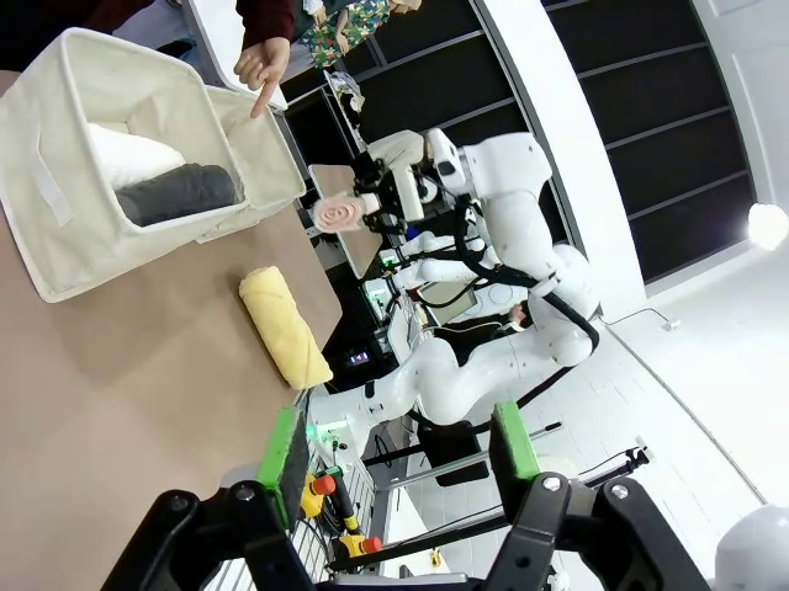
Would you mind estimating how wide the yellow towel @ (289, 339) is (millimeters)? About 72 millimeters.
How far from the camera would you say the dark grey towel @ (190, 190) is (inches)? About 18.2 inches.
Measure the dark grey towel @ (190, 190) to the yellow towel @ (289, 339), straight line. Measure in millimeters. About 320 millimeters.
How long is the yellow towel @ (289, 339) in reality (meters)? About 0.214 meters.
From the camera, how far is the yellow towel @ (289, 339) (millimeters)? About 715 millimeters.
